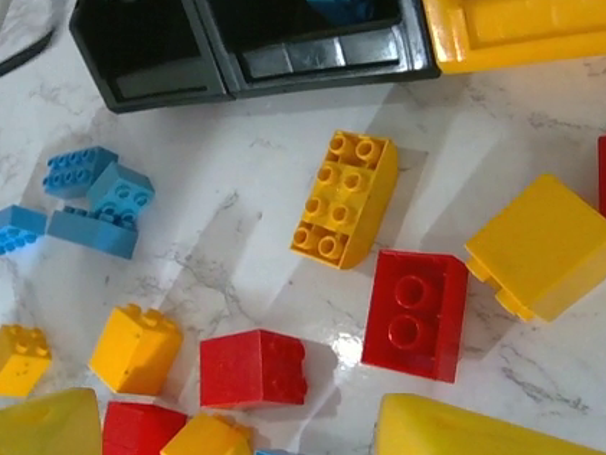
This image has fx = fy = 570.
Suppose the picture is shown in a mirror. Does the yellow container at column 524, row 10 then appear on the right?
no

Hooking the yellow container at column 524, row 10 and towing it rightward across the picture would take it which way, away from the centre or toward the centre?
away from the centre

